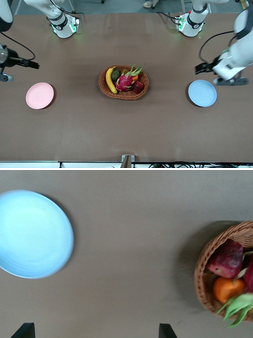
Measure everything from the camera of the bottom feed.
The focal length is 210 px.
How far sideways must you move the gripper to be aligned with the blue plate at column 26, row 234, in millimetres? left 182
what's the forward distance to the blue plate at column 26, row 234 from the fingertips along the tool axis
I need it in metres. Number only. 0.324
